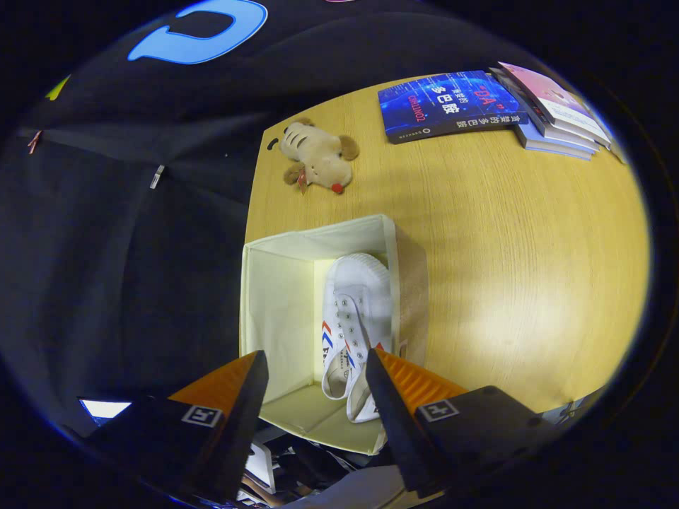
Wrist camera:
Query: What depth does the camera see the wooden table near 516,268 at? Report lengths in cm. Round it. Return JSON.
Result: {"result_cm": 26}
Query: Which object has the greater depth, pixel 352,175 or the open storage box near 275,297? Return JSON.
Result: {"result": "pixel 352,175"}
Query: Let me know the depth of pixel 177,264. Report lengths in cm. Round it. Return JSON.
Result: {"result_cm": 79}
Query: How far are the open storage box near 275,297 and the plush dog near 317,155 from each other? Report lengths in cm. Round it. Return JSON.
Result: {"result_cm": 31}
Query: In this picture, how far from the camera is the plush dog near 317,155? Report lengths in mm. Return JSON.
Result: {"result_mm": 409}
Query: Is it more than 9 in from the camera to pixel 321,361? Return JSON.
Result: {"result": true}
